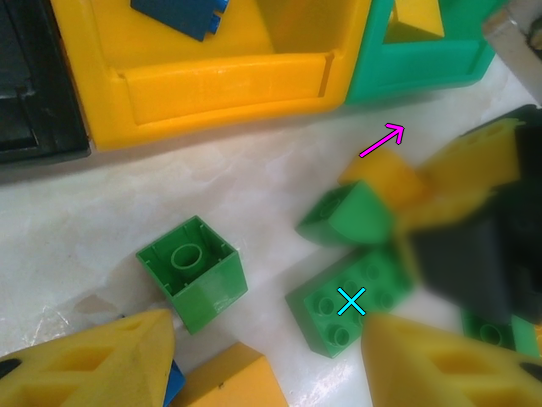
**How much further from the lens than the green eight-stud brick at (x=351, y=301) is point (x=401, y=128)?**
Point (x=401, y=128) is farther by 65 mm.

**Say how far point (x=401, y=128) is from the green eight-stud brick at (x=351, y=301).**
The distance is about 130 mm.

